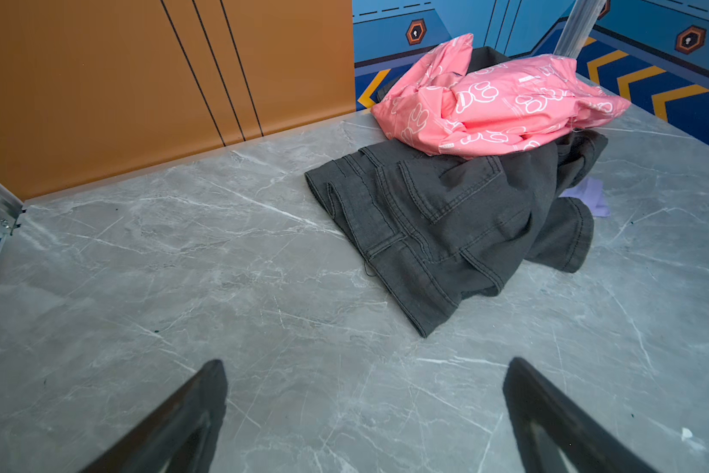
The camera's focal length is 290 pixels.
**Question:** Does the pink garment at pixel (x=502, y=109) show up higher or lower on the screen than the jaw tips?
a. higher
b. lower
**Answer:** a

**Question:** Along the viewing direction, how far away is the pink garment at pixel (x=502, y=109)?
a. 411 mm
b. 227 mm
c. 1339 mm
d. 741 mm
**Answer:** a

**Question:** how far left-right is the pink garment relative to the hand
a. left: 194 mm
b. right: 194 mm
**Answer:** b

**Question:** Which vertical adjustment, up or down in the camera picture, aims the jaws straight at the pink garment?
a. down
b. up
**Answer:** b

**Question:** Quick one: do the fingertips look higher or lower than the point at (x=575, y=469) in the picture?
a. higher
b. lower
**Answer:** a

